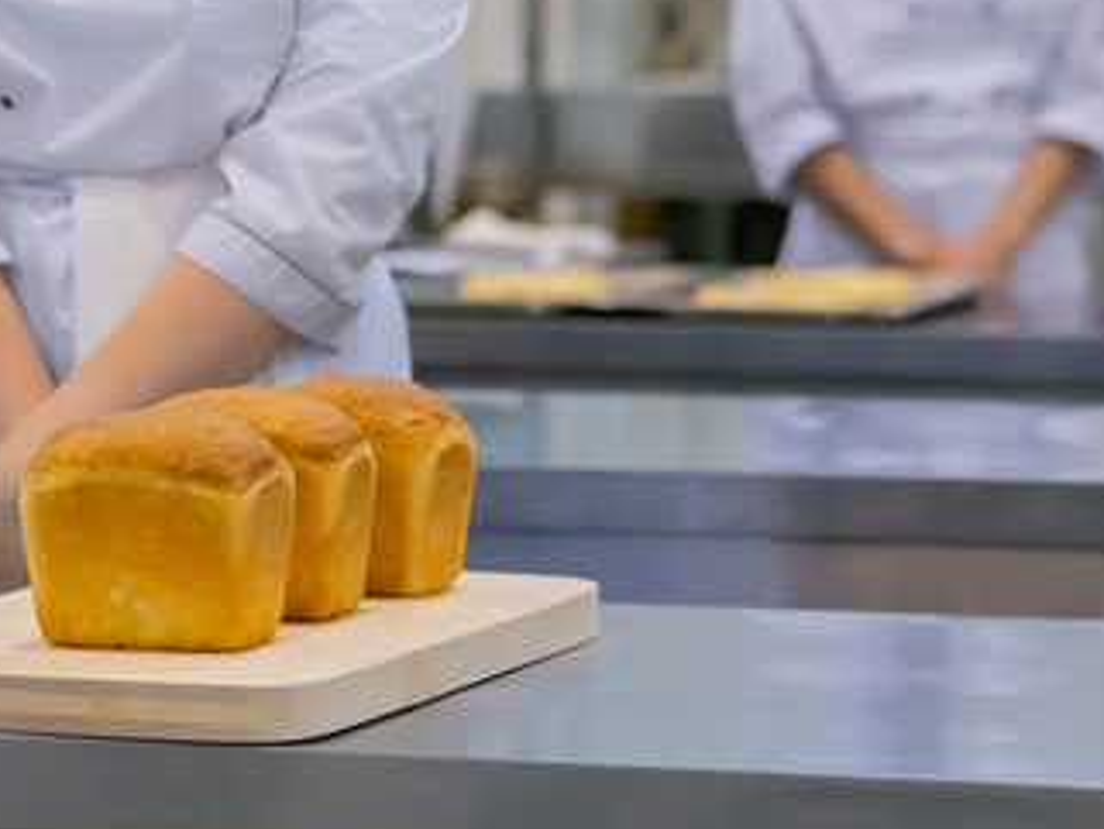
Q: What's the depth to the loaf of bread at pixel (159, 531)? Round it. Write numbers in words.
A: seven feet
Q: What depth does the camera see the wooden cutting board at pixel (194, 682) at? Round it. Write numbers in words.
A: six feet
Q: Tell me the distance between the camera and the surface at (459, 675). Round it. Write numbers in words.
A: seven feet
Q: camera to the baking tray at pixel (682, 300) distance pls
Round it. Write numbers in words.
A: thirteen feet
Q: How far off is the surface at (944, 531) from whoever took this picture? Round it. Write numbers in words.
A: nine feet
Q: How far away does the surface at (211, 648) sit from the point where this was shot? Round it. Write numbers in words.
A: seven feet
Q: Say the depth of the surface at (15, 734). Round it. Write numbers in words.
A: six feet
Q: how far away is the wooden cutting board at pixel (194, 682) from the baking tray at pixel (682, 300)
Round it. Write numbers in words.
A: six feet
